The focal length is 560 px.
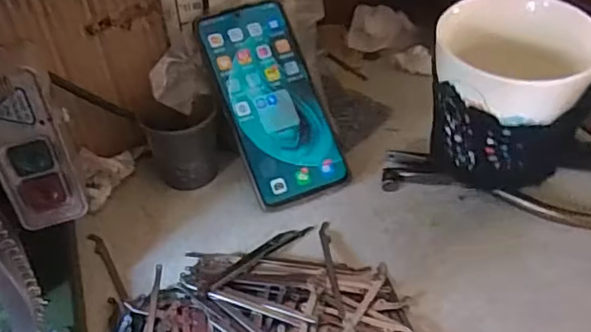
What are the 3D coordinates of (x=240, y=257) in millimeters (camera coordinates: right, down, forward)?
(-38, 63, 391)

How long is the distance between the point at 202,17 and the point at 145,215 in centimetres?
16.6

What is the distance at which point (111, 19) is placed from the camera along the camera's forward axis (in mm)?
416

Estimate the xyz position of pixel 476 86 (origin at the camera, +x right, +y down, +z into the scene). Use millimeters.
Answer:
(104, -46, 327)

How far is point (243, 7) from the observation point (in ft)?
1.502

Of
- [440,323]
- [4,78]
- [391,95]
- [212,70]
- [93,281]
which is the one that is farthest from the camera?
[391,95]

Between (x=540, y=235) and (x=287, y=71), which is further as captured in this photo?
(x=287, y=71)

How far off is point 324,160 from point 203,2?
16.0cm

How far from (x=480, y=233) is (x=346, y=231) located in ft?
0.309

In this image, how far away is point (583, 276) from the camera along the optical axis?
0.367m

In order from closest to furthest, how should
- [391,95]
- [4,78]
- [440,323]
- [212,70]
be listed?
1. [4,78]
2. [440,323]
3. [212,70]
4. [391,95]

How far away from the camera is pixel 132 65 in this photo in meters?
0.443

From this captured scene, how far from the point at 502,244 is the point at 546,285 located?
0.131 ft

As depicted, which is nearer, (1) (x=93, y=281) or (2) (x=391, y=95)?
(1) (x=93, y=281)

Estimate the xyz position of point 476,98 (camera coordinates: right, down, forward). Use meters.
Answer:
(0.105, -0.040, 0.329)

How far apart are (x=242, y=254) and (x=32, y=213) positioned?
0.139 metres

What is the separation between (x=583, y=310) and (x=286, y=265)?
186 millimetres

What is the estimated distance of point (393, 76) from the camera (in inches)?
22.21

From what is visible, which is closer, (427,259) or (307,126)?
(427,259)

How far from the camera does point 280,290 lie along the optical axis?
0.360 meters

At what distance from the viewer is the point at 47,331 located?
32.6cm

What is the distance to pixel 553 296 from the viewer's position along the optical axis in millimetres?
356

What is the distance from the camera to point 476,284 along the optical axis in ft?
1.209
